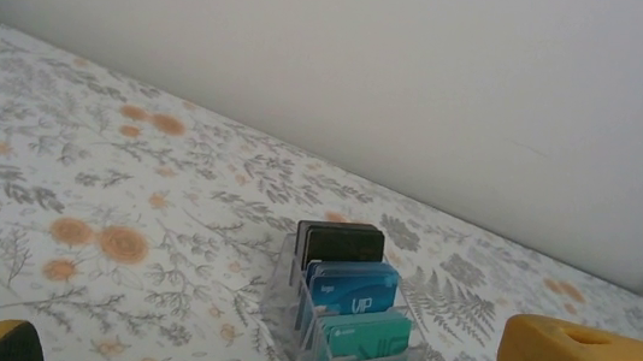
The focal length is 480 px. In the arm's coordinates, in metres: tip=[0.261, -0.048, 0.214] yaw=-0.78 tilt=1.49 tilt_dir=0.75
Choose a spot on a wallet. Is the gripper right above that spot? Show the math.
Wallet: at (364, 355)
Going straight down, the gripper lands: below the image
Error right in the image ~ 0.160 m
Error up in the image ~ 0.168 m
Image right, in the arm's axes = (cos(yaw), sin(yaw)) = (cos(-0.78), sin(-0.78)) = (0.711, -0.703)
Image up, in the arm's axes = (-sin(yaw), cos(yaw)) = (0.703, 0.711)
Move = error right * image right + error up * image up = 0.160 * (0.711, -0.703) + 0.168 * (0.703, 0.711) = (0.232, 0.007) m
New position = tip + move = (0.261, -0.048) + (0.232, 0.007) = (0.493, -0.041) m
Length of the move = sqrt(0.232**2 + 0.007**2) = 0.232 m
Lined up (within 0.02 m)? 0.232 >= 0.02, so no
